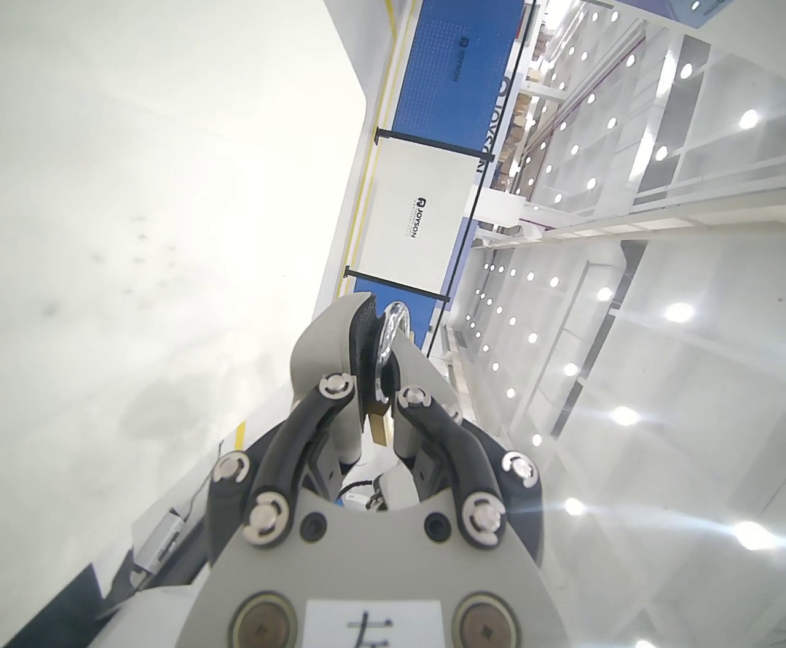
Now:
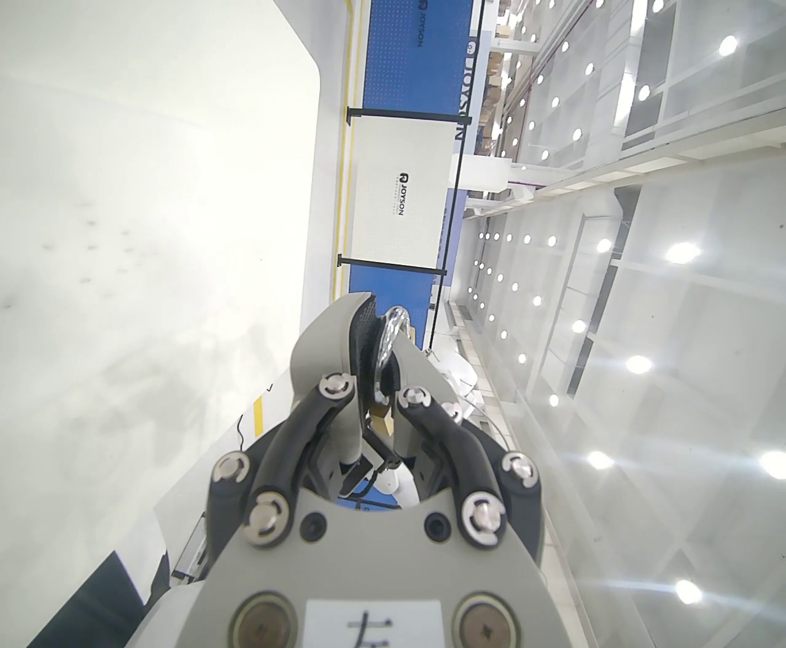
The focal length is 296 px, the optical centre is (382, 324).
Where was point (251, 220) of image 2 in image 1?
[283, 241]
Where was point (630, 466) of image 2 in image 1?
[604, 517]
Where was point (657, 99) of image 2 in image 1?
[673, 161]
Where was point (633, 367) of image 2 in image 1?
[618, 418]
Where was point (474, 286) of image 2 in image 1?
[472, 315]
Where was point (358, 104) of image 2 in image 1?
[388, 126]
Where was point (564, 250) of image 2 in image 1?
[564, 293]
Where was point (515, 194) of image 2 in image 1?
[524, 231]
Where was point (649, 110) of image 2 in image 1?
[665, 170]
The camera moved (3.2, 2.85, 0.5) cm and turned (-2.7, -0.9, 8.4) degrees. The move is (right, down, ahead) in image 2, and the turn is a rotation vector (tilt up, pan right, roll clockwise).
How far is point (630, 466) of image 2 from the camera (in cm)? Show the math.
In image 1: (604, 517)
Lens distortion: too large to triangulate
Depth ≈ 603.6 cm
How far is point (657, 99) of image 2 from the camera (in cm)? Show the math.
In image 1: (673, 161)
Lens distortion: too large to triangulate
Depth ≈ 552.4 cm
